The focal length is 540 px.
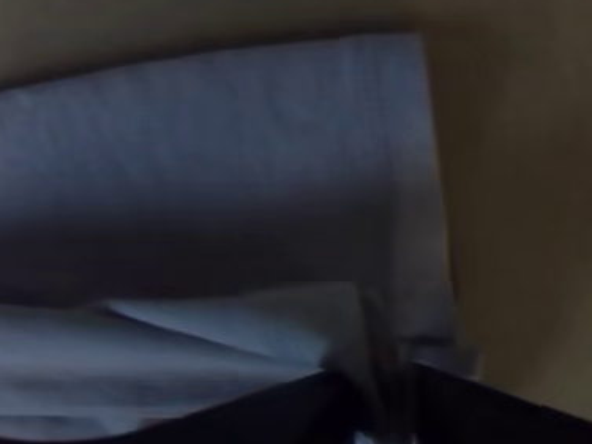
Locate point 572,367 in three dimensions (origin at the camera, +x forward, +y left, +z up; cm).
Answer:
(13.9, -7.9, -4.3)

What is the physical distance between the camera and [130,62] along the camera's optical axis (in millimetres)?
147

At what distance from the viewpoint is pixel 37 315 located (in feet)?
0.447

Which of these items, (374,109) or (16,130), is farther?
(16,130)

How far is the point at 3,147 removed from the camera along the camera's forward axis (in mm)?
149

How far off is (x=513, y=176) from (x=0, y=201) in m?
0.151

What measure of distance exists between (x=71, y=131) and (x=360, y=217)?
86 mm

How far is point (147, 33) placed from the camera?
0.481 feet

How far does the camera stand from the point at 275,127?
130 mm

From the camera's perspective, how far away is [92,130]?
5.71 inches

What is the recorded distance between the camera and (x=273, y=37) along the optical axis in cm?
14.3

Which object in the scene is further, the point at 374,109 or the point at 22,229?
the point at 22,229

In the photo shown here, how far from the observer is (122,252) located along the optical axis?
0.136 metres

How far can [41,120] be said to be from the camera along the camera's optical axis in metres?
0.147

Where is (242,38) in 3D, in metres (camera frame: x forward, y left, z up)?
(0.144, 0.016, 0.050)

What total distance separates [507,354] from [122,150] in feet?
0.397

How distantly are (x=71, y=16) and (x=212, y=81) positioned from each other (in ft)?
0.182

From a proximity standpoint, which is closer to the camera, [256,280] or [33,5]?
[256,280]

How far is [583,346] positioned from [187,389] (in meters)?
0.111

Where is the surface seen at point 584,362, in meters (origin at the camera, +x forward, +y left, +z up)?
(0.138, -0.083, -0.041)

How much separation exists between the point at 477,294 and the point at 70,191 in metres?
0.118
